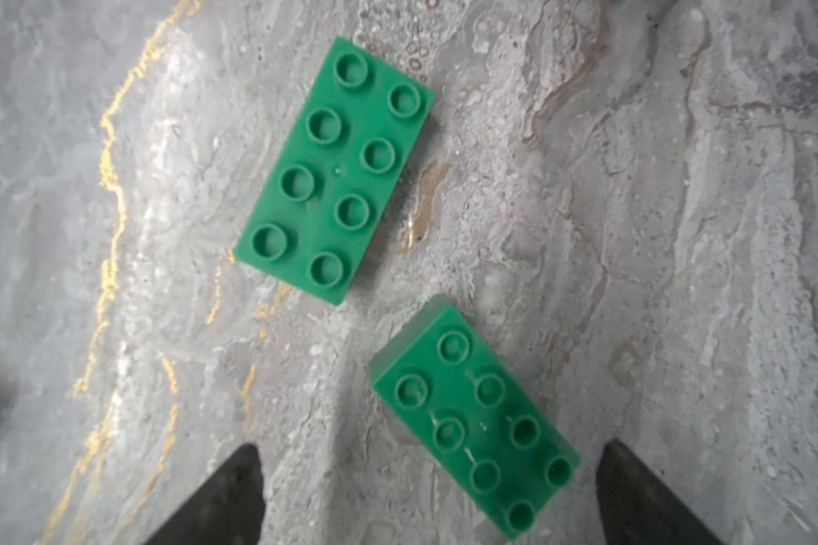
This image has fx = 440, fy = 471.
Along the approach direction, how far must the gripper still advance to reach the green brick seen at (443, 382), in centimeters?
3.4
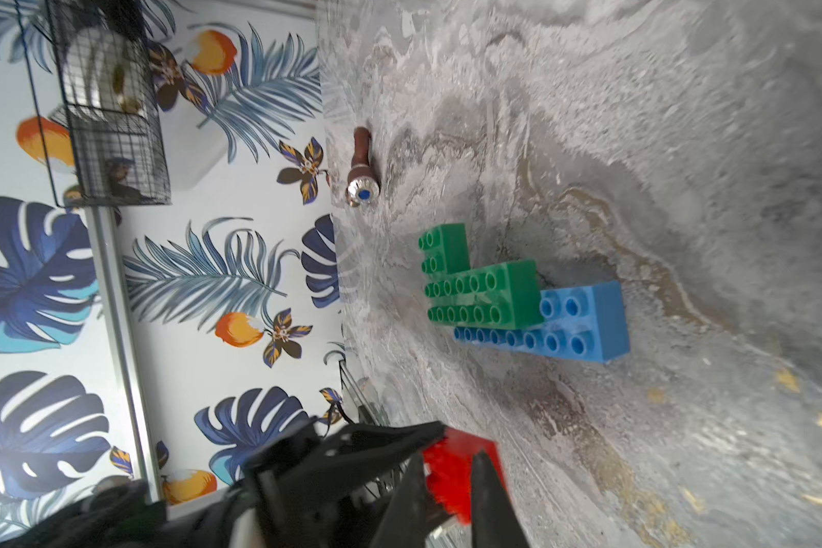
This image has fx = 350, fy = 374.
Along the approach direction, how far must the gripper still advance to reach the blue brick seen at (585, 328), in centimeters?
6.6
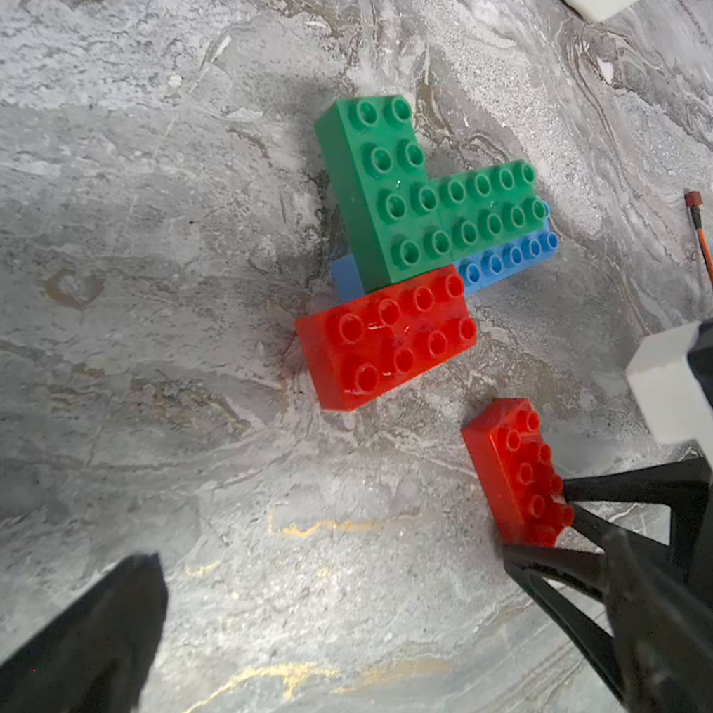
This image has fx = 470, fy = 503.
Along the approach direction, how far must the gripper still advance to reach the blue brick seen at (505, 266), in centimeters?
15.3
